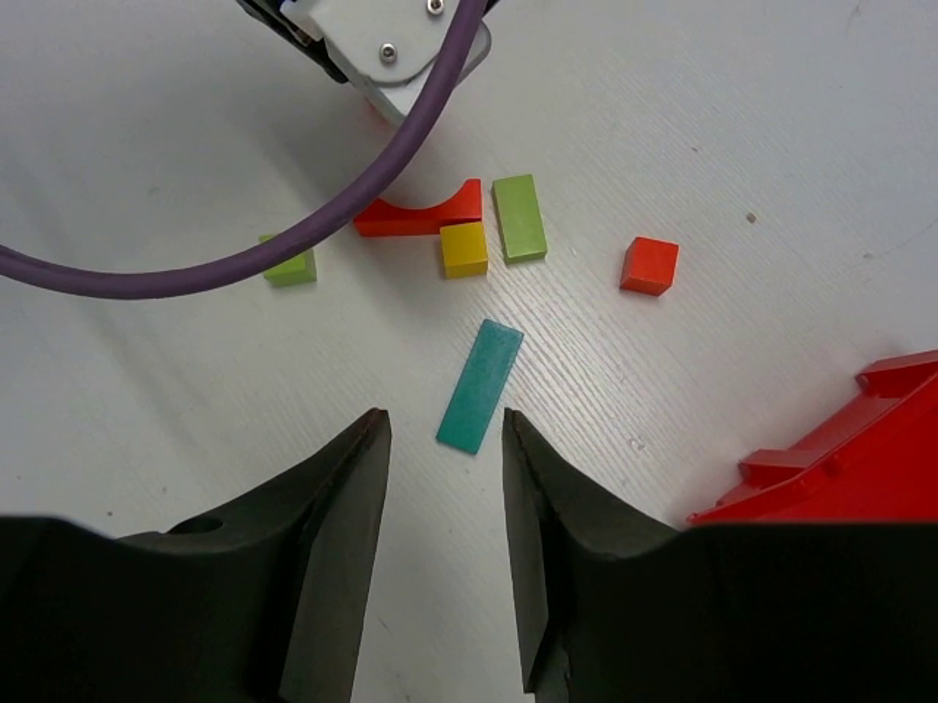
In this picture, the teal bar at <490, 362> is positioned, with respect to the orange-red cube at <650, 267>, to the left.
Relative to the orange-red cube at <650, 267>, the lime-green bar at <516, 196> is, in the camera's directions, 7.4 centimetres left, 4.5 centimetres up and 2.0 centimetres forward.
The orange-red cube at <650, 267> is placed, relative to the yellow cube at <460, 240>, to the right in this shot.
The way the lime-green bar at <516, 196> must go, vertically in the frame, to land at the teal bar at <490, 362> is down.
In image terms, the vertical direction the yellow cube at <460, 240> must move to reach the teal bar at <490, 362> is down.
